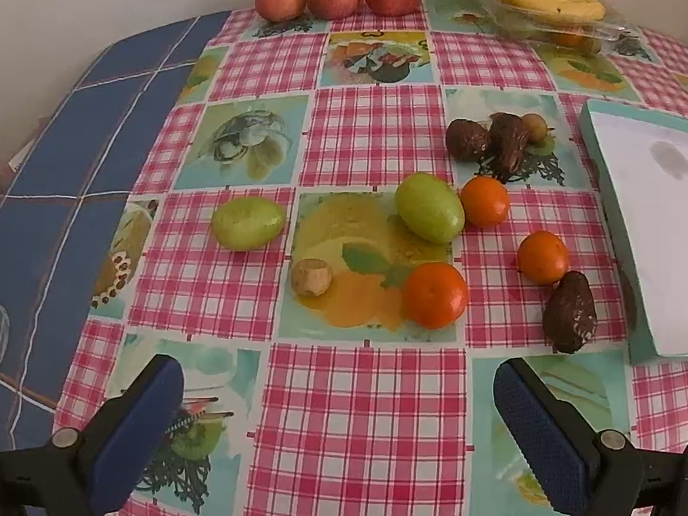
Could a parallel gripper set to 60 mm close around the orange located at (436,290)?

yes

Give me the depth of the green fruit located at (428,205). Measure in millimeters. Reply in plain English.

About 235 mm.

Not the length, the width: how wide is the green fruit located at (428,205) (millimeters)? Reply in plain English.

Looks like 50 mm.

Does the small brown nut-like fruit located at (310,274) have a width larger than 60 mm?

no

